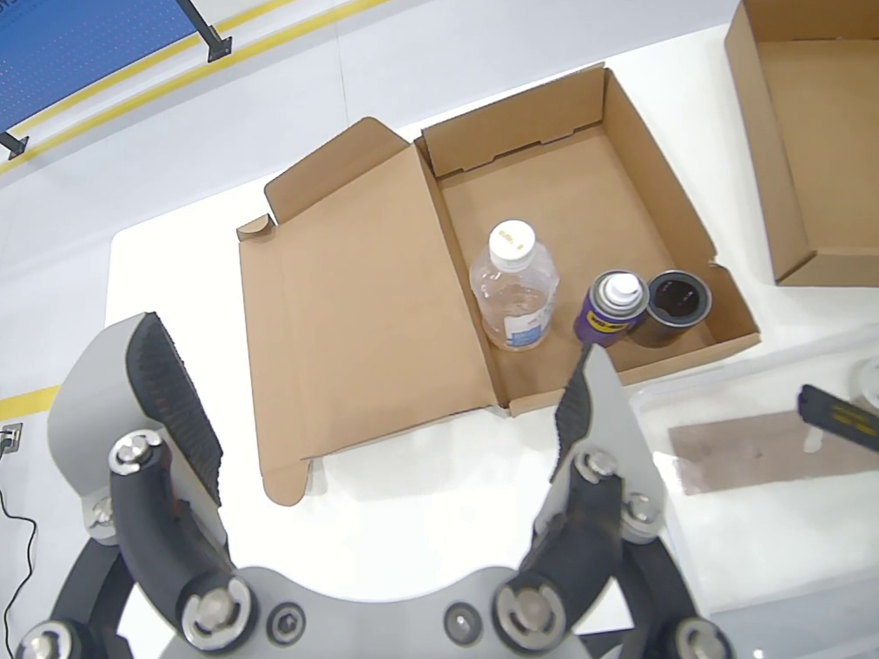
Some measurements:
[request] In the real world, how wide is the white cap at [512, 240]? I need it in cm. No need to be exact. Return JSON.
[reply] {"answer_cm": 3}
